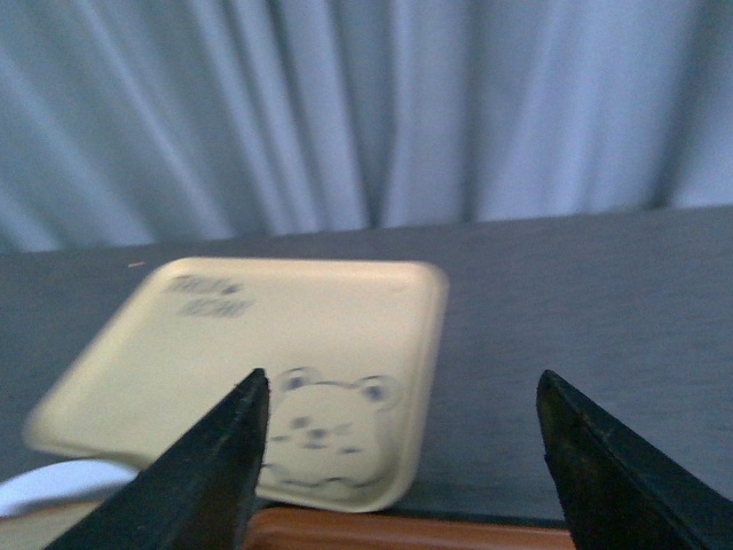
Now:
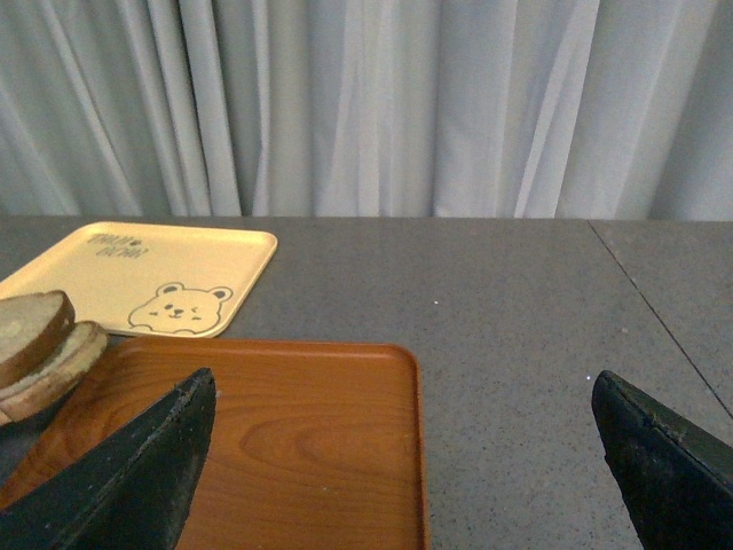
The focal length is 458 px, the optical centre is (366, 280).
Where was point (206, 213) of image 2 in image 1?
[317, 228]
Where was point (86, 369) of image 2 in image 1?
out of view
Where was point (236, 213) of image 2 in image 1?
[361, 225]
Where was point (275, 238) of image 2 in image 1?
[435, 271]
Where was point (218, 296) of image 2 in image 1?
[372, 398]
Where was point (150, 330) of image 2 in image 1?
[283, 481]
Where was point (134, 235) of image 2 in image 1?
[229, 276]
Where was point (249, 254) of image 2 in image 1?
[401, 305]
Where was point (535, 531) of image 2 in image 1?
out of view
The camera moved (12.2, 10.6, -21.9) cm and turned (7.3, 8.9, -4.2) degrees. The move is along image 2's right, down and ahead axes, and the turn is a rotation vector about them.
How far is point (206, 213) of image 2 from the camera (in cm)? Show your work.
Same point in image 1: (317, 228)
Lens distortion: small
Corrected for the turn = (317, 228) rotated by (-7.3, -8.9, 4.2) degrees = (246, 280)
Shift in y = 280 - 213 = 67 px
Pixels from centre = 280 - 280 = 0 px
Depth = (focal length * move down - pixels from centre * move ahead) / shift = (458 * 10.6 - 0 * (-21.9)) / 67 = (4854.8 - 0) / 67 = 4854.8 / 67 = 72.5 cm
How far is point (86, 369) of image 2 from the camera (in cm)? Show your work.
Same point in image 1: out of view, so can't triangulate
Depth by eye: about 35.0 cm
